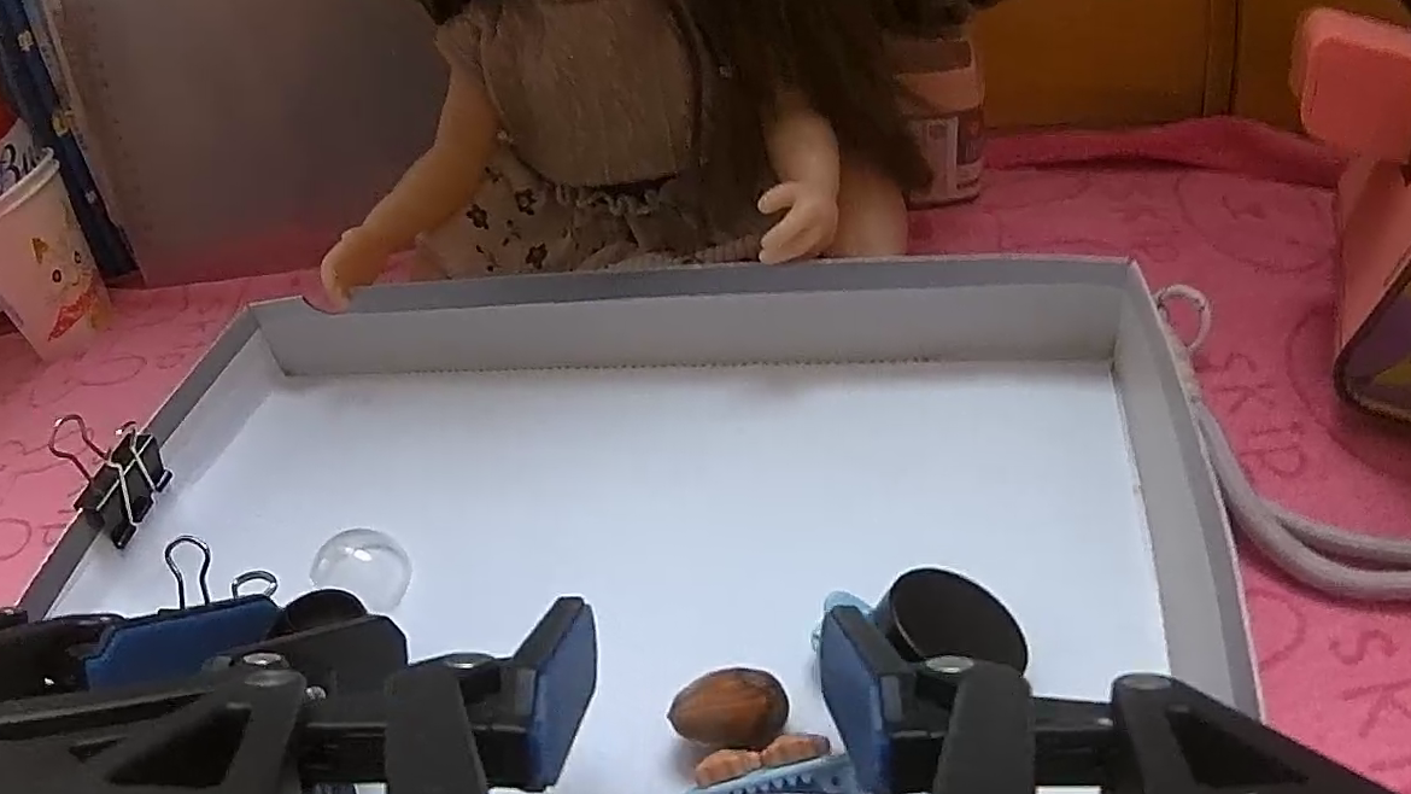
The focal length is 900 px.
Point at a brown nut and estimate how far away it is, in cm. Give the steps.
Location: (737, 705)
Edges: (671, 704), (788, 711)
Span in the image = √((788 - 671)² + (711 - 704)²) = 117 px
True span ≈ 2.4 cm
Depth = focal length × true span / span in the image = 900 × 2.4 / 117 = 18.5 cm
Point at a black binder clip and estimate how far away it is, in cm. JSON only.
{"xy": [127, 477], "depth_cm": 24.0}
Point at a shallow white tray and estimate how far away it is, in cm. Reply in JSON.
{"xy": [697, 449], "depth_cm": 25.1}
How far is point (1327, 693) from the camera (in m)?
0.16
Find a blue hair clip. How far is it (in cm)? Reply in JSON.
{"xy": [824, 782], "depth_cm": 16.1}
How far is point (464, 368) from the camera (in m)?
0.30
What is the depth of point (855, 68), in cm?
27.6
